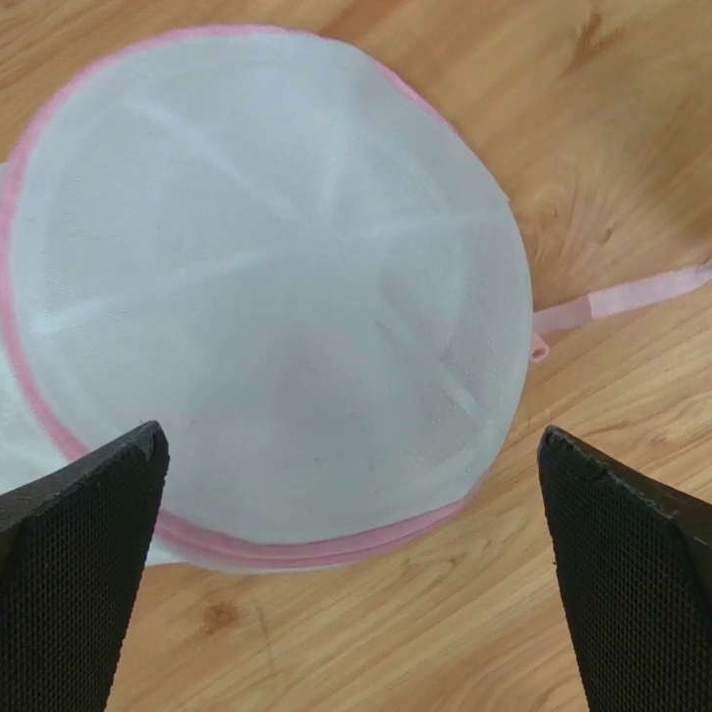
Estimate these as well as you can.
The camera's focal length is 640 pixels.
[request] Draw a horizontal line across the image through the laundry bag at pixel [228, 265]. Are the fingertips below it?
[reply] Yep.
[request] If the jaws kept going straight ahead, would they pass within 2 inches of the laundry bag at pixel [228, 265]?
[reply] yep
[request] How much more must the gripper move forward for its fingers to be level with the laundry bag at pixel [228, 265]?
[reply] Looks like 0.043 meters.
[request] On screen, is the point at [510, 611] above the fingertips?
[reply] Nope.
